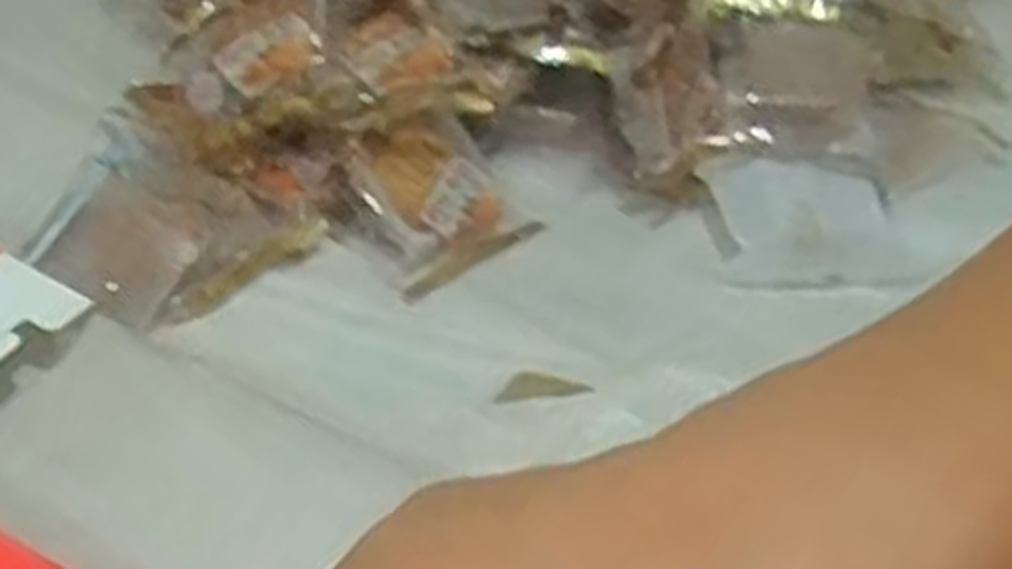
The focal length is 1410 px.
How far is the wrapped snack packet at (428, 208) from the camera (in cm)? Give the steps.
Edge pixels: (367, 133), (458, 278)
Actual size ~ 9.8 cm
Size in the image = sqrt((458 - 367)**2 + (278 - 133)**2) = 171 px
Depth = focal length * actual size / size in the image = 1410 * 9.8 / 171 = 80.8 cm
